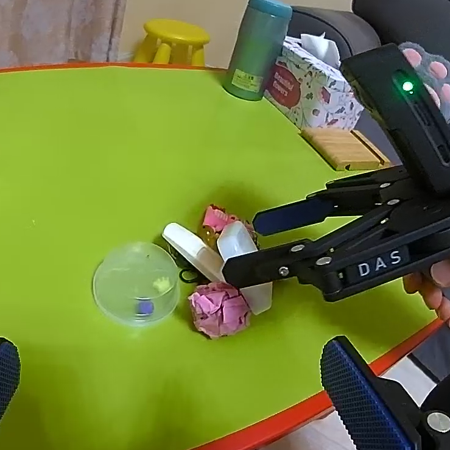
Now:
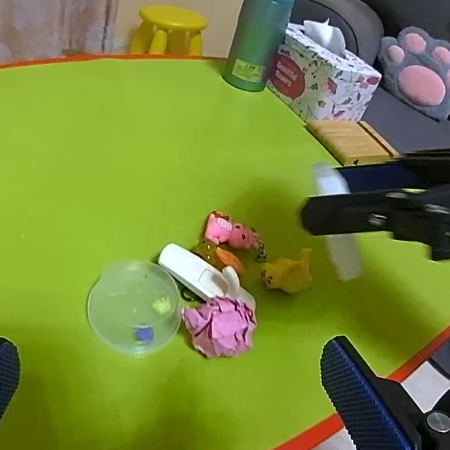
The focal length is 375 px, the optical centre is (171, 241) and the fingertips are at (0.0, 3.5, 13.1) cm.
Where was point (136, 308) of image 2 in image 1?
[137, 287]
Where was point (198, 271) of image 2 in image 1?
[197, 246]
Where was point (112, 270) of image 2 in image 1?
[116, 253]
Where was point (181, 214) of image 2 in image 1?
[181, 206]
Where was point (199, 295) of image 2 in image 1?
[198, 268]
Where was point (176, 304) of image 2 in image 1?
[175, 284]
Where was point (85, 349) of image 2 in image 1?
[87, 330]
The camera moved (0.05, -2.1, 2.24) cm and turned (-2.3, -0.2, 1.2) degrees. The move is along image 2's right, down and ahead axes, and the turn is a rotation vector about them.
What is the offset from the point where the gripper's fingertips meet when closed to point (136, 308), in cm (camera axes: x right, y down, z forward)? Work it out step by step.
Match in image 1: (137, 287)
Lens distortion: small
With the camera's turn undone = (137, 287) rotated by (2.3, 0.2, -1.2) degrees = (139, 272)
Disparity in y = 272 - 308 = -36 px
Pixels from centre = 272 - 241 = 31 px
Depth = (focal length · move down - pixels from centre · move ahead) / disparity = (375 · (-2.1) - 31 · 2.24) / (-36) = (-787.5 - 69.44) / (-36) = -856.94 / (-36) = 23.8 cm
Right of the camera = (x - centre x) · depth / focal length = (136 - 171) · 23.8 / 375 = -2.2 cm
Down from the camera = (y - centre y) · depth / focal length = (308 - 241) · 23.8 / 375 = 4.3 cm
From the fingertips = (right, down, depth) - fingertips = (-2.2, 4.3, 23.8) - (0.0, 3.5, 13.1) = (-2.2, 0.8, 10.7) cm
Between the fingers? no
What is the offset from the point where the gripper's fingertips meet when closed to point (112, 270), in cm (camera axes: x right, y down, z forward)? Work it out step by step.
Match in image 1: (116, 253)
Lens distortion: small
With the camera's turn undone = (116, 253) rotated by (2.3, 0.2, -1.2) degrees = (117, 239)
Disparity in y = 239 - 270 = -31 px
Pixels from centre = 239 - 241 = -2 px
Depth = (focal length · move down - pixels from centre · move ahead) / disparity = (375 · (-2.1) - (-2) · 2.24) / (-31) = (-787.5 - (-4.48)) / (-31) = -783.02 / (-31) = 25.3 cm
Right of the camera = (x - centre x) · depth / focal length = (112 - 171) · 25.3 / 375 = -4.0 cm
Down from the camera = (y - centre y) · depth / focal length = (270 - 241) · 25.3 / 375 = 2.0 cm
From the fingertips = (right, down, depth) - fingertips = (-4.0, 2.0, 25.3) - (0.0, 3.5, 13.1) = (-4.0, -1.5, 12.2) cm
Between the fingers? no
